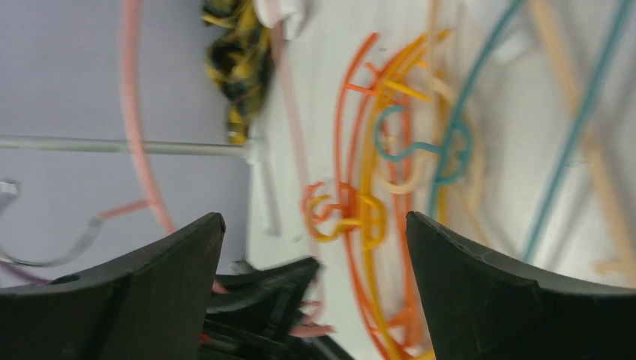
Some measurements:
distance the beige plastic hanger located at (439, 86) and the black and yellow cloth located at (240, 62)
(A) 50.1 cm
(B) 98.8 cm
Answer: A
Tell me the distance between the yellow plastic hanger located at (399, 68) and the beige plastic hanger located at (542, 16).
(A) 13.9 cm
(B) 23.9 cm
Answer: A
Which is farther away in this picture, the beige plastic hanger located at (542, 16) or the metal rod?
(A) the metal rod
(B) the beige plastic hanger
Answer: A
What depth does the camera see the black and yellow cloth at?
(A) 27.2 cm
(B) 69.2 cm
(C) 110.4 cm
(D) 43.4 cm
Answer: B
